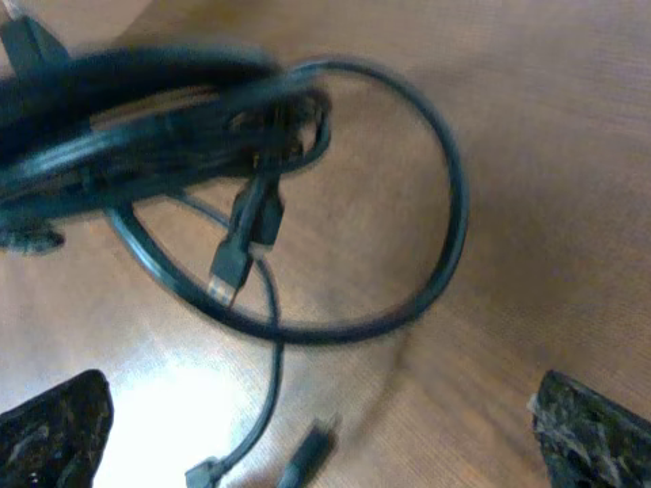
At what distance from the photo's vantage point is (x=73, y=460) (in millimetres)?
83

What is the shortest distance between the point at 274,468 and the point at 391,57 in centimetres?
30.9

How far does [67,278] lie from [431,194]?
36.2 cm

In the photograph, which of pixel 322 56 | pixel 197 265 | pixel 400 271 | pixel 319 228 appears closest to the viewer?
pixel 400 271

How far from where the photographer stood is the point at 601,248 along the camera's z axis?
212 mm

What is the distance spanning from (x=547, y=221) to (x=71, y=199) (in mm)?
222

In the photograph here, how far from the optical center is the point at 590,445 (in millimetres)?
78

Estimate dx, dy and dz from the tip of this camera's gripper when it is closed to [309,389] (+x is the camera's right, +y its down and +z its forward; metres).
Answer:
(-0.008, 0.048, 0.155)

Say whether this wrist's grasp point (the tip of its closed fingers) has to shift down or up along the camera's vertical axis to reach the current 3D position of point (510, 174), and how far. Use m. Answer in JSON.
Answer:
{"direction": "up", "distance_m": 0.075}

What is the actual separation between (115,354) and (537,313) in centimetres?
30.1

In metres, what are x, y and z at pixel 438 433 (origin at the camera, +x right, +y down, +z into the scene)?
(0.053, 0.089, 0.208)

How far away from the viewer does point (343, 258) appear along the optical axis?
282mm

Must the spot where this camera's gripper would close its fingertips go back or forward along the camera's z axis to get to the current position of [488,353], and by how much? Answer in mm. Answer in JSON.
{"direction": "forward", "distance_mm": 119}

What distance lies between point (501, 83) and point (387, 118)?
0.080 metres

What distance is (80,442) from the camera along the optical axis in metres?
0.084

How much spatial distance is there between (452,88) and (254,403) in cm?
24.7

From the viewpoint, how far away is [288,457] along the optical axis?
0.237 meters

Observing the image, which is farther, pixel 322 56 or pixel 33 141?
pixel 322 56

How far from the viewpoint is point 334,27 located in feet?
1.370

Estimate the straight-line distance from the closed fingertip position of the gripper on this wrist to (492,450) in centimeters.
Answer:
13.6

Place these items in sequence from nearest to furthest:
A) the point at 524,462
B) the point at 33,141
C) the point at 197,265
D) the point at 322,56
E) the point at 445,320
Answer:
the point at 33,141
the point at 524,462
the point at 445,320
the point at 197,265
the point at 322,56

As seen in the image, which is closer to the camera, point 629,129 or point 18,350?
point 629,129

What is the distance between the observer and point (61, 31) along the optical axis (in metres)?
0.648

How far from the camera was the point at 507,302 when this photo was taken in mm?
221

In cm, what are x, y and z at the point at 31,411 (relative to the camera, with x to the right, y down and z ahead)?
(-4.9, 2.8, 7.3)

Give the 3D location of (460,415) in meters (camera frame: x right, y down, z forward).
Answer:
(0.063, 0.081, 0.207)
